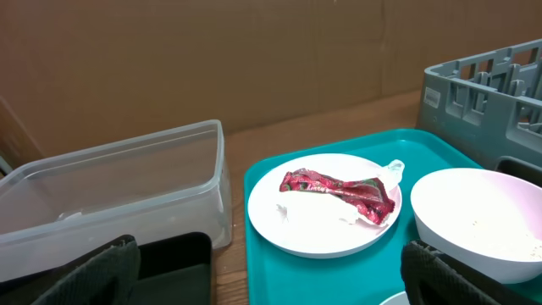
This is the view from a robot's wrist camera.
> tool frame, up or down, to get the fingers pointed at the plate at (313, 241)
Down.
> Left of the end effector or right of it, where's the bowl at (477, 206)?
Right.
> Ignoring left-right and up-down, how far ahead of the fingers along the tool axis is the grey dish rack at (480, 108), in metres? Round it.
0.27 m.
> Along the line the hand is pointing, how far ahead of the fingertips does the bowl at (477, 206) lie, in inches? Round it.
6 in.
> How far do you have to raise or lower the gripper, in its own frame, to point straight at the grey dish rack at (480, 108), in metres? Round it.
0.03 m down.
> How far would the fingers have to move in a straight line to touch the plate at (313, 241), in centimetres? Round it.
22 cm.
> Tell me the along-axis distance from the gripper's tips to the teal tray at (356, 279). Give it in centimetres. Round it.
11 cm.
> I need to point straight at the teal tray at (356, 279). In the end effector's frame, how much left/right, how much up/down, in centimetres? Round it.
8 cm right, 15 cm down.
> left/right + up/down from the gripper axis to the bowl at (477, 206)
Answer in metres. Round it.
0.21 m right, 0.10 m down.
